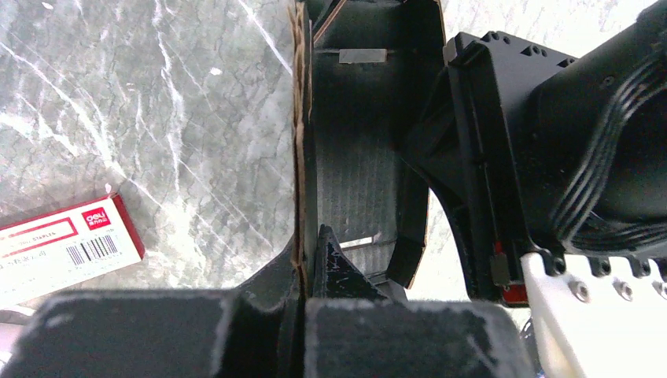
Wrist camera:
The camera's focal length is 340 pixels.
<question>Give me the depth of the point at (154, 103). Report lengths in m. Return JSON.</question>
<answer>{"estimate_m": 0.177}</answer>
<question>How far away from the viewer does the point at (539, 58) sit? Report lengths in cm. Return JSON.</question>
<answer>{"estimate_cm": 12.8}</answer>
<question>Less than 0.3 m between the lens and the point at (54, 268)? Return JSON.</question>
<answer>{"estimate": true}</answer>
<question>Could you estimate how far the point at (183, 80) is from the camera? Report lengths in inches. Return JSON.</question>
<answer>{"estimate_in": 7.1}</answer>
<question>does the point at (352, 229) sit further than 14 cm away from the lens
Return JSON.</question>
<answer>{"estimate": true}</answer>
